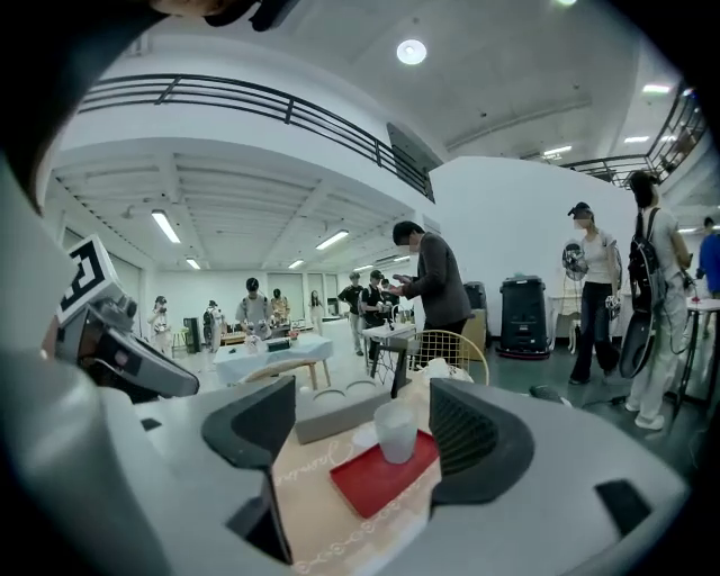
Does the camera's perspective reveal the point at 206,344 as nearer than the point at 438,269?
No

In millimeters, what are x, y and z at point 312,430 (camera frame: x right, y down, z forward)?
(-102, 294, 295)

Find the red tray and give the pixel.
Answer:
(380,476)

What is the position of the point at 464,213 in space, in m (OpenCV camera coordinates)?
(1.824, -1.393, 2.550)

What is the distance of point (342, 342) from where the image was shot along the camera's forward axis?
3858 mm

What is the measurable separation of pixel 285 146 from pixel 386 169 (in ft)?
5.422

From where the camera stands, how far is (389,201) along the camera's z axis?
7.399 ft

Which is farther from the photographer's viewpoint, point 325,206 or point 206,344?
point 206,344

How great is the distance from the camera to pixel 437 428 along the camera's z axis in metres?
0.068

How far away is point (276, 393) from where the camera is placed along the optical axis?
0.069 meters

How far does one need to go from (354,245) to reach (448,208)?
7.550ft

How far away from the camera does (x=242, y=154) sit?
3.588 ft

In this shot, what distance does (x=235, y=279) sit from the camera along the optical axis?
15.350 feet

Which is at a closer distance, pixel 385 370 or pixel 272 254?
pixel 385 370

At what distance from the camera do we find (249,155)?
113.2 centimetres

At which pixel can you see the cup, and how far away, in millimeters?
[397,430], 228 millimeters

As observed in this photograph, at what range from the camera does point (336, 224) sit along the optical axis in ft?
10.353

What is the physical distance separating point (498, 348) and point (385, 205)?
102.04 inches

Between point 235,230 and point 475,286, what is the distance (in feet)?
13.639
